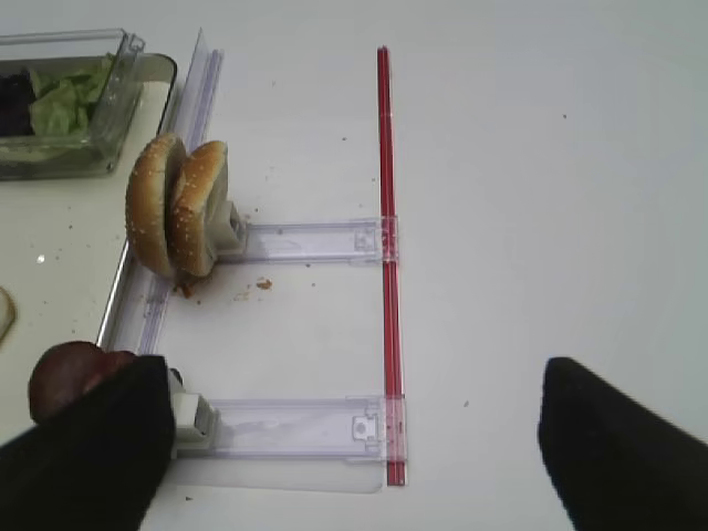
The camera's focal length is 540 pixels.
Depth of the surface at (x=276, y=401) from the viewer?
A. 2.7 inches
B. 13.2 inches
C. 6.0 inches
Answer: B
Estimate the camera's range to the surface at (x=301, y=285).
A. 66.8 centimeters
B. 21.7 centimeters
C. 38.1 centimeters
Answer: C
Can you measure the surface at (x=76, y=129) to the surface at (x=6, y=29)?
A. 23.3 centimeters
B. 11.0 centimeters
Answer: A
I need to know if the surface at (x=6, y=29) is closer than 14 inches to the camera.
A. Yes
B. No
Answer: B
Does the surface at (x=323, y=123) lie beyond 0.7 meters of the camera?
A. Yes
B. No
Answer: B
